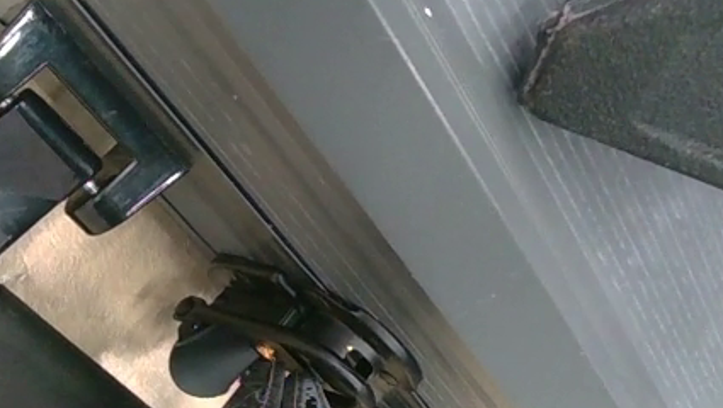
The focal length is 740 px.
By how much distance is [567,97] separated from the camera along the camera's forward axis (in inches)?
3.63

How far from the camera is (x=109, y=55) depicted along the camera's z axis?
111mm

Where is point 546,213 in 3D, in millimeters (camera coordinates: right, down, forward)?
(27, 2, 108)

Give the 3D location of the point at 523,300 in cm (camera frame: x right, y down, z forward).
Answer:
(2.4, 1.4, 11.0)

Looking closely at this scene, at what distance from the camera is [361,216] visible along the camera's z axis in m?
0.10

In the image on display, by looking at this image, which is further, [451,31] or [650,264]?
[650,264]

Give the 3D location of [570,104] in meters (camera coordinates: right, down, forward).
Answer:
(0.025, -0.012, 0.092)

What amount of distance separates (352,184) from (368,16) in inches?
0.86

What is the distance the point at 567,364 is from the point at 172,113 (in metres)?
0.07

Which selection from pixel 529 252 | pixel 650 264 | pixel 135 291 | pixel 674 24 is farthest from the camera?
pixel 135 291

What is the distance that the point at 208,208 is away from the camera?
0.14 meters

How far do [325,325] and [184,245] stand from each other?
5.7 centimetres

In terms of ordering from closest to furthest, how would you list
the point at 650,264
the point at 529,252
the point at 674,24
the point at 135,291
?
the point at 674,24 < the point at 529,252 < the point at 650,264 < the point at 135,291

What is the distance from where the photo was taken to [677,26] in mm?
82

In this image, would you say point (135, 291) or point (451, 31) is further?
point (135, 291)

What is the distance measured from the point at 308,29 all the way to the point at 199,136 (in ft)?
0.12

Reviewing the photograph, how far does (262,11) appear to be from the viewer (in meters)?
0.08

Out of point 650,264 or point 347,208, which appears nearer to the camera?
point 347,208

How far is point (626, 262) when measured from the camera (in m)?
0.12

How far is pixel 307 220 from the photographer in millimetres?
114

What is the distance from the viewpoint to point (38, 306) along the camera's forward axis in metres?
0.16

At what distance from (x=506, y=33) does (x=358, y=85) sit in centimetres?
2.3
